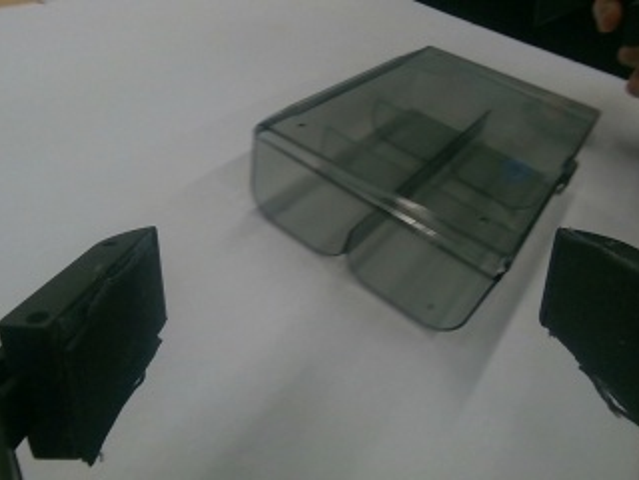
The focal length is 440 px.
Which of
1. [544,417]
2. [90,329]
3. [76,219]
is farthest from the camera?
[76,219]

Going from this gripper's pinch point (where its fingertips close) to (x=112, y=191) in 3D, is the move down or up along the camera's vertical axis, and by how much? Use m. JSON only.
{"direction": "up", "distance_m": 0.028}

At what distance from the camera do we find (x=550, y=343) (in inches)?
8.00

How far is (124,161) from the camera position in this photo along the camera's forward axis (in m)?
0.241

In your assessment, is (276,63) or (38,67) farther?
(276,63)

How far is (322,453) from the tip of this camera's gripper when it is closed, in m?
0.082

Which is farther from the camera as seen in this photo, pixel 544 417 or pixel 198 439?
pixel 544 417

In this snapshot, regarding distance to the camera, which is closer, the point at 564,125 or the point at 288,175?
the point at 288,175

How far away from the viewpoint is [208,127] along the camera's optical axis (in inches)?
11.00

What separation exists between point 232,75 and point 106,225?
0.181m

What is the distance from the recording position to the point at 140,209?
21.7cm

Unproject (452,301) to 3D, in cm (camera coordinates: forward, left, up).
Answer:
(18.1, -5.5, -2.5)

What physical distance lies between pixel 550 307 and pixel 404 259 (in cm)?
9.1

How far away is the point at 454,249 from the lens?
17.0cm

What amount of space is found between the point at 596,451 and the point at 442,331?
72 millimetres

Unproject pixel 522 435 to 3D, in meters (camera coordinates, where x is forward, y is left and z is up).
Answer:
(0.169, -0.078, -0.075)

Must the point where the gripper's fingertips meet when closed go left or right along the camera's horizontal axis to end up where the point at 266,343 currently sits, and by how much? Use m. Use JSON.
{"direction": "left", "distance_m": 0.028}

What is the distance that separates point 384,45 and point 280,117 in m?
0.278

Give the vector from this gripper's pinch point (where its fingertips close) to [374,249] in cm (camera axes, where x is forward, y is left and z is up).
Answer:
(8.1, -1.7, -0.2)

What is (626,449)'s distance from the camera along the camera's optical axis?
0.173 meters

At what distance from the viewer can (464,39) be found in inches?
19.35

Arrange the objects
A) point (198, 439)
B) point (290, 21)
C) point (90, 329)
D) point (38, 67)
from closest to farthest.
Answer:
point (90, 329), point (198, 439), point (38, 67), point (290, 21)

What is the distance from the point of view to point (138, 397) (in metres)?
0.152

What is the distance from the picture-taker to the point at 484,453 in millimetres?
161

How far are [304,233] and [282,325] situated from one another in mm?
52

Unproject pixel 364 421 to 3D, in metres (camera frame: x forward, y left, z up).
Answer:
(0.161, -0.017, -0.067)

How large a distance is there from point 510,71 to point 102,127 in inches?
15.42
